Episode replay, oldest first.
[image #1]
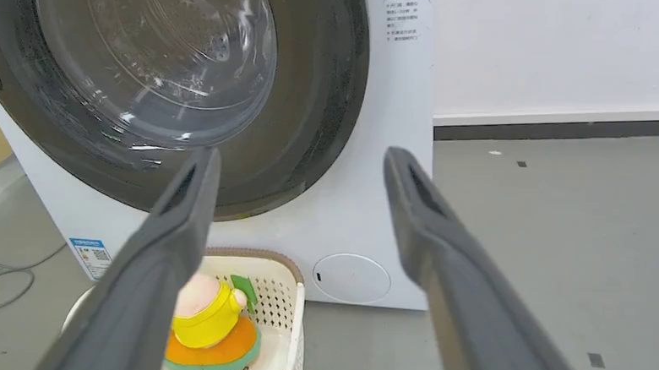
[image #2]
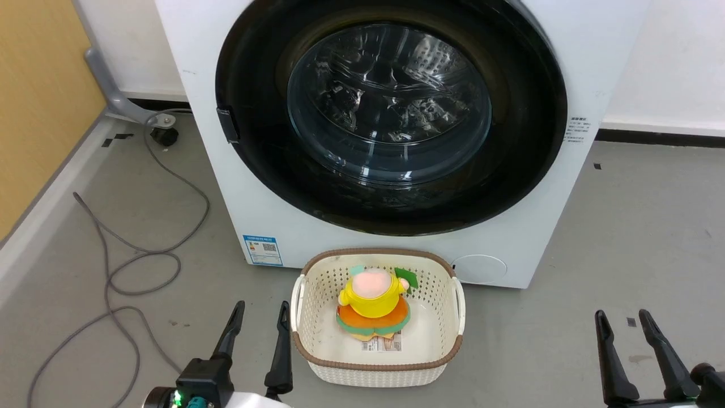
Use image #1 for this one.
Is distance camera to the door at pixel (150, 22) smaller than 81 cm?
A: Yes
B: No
A
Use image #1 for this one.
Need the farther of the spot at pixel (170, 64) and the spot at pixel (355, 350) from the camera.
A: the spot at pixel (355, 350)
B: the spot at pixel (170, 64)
A
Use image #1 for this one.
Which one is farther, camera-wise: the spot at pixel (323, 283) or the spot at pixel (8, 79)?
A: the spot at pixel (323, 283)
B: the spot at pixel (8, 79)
A
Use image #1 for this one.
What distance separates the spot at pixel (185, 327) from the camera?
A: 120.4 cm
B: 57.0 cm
B
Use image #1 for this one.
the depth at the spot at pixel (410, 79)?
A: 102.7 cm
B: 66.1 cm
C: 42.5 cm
C
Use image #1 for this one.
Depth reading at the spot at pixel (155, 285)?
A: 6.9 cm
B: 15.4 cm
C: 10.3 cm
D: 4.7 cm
A
